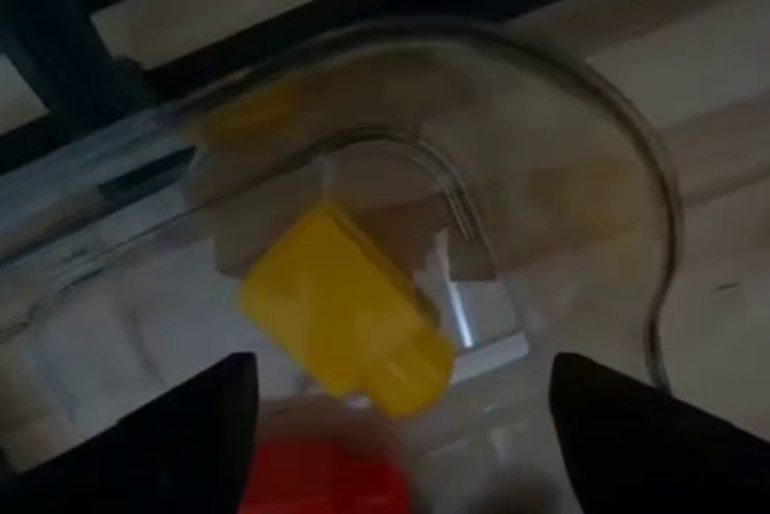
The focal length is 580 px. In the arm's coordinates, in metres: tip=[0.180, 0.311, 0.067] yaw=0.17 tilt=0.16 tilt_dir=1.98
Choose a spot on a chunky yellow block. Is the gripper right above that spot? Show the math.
Chunky yellow block: pixel (344, 305)
Where the gripper would land: (407, 337)
Offset right in the image ≈ -0.015 m
Offset up in the image ≈ 0.008 m
Image right, in the arm's axes = (cos(yaw), sin(yaw)) = (cos(0.17), sin(0.17)) = (0.986, 0.169)
Image up, in the arm's axes = (-sin(yaw), cos(yaw)) = (-0.169, 0.986)
Move = offset right × image right + offset up × image up = -0.015 × (0.986, 0.169) + 0.008 × (-0.169, 0.986) = (-0.016, 0.005) m
New position = tip + move = (0.180, 0.311) + (-0.016, 0.005) = (0.164, 0.316) m
Length of the move = √((-0.016)² + 0.005²) = 0.017 m
Lined up (within 0.02 m)? 0.017 < 0.02, so yes
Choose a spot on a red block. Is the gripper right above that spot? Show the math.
Red block: pixel (312, 511)
Where the gripper would land: (407, 337)
Offset right in the image ≈ -0.025 m
Offset up in the image ≈ -0.050 m
Image right, in the arm's axes = (cos(yaw), sin(yaw)) = (cos(0.17), sin(0.17)) = (0.986, 0.169)
Image up, in the arm's axes = (-sin(yaw), cos(yaw)) = (-0.169, 0.986)
Move = offset right × image right + offset up × image up = -0.025 × (0.986, 0.169) + (-0.050) × (-0.169, 0.986) = (-0.016, -0.054) m
New position = tip + move = (0.180, 0.311) + (-0.016, -0.054) = (0.164, 0.257) m
Length of the move = √((-0.016)² + (-0.054)²) = 0.056 m
Lined up (within 0.02 m)? 0.056 ≥ 0.02, so no
